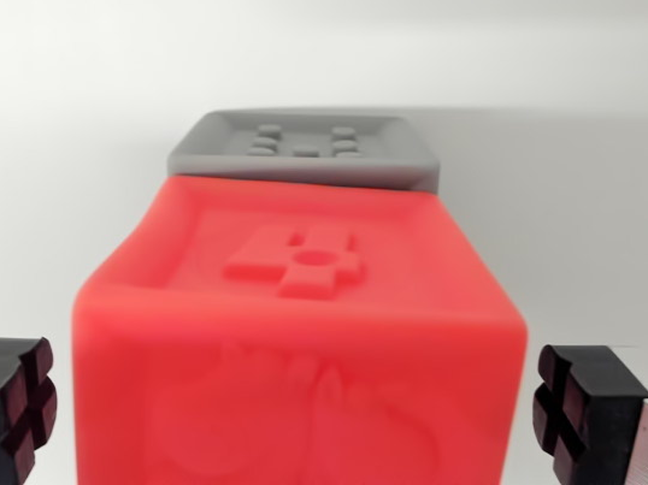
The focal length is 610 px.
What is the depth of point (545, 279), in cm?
18.2
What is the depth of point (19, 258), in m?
0.180
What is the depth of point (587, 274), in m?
0.181
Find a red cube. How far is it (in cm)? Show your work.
Position in the image: (280, 333)
Edges: (74, 330), (525, 330)
Span in pixels = 525 − 74 = 451 px
Actual span ≈ 5.4 cm
Distance from the camera = focal length × actual span / span in pixels = 610 × 5.4 / 451 = 7.3 cm
